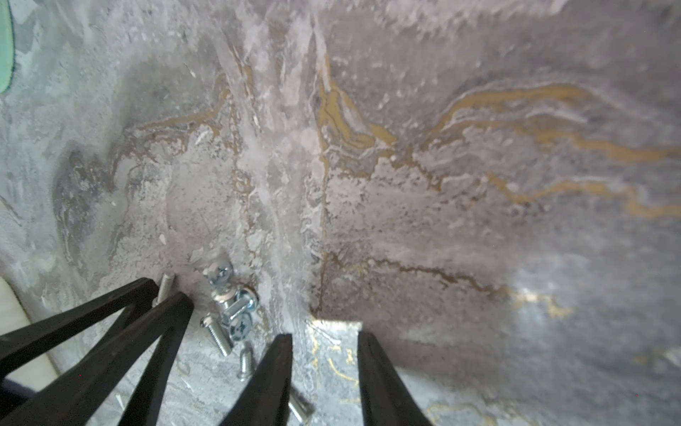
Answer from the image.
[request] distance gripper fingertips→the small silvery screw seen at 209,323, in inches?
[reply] 3.0 in.
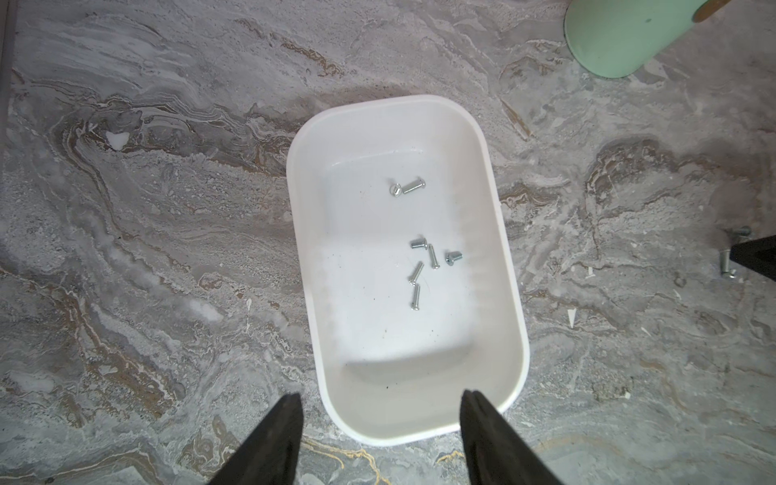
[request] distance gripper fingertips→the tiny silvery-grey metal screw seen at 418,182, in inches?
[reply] 8.5 in.
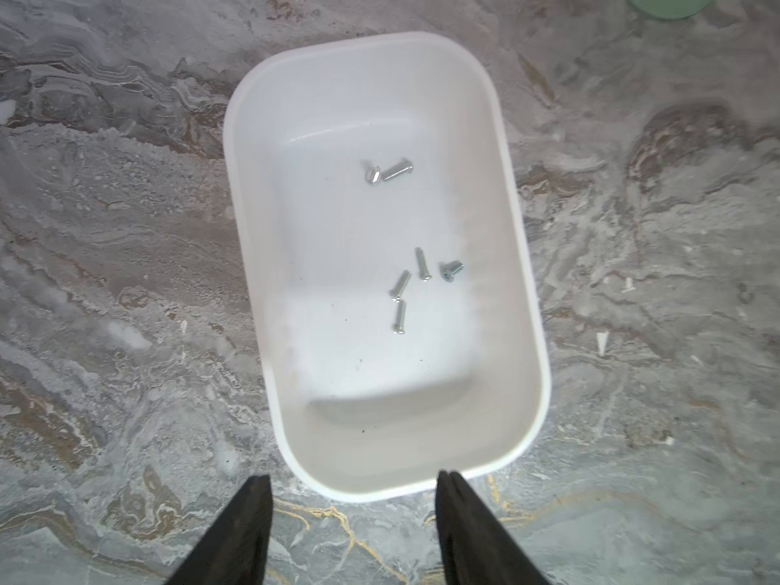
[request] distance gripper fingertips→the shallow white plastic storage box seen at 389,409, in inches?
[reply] 6.0 in.
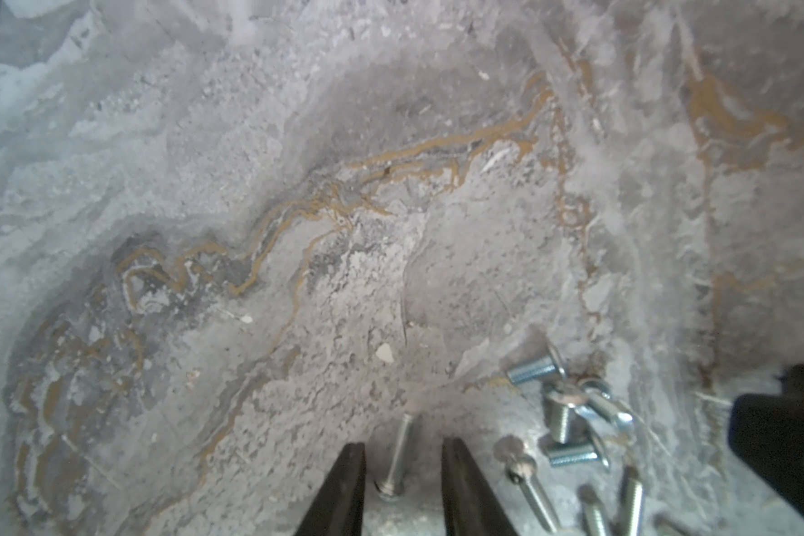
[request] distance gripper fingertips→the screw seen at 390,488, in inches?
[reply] 0.4 in.
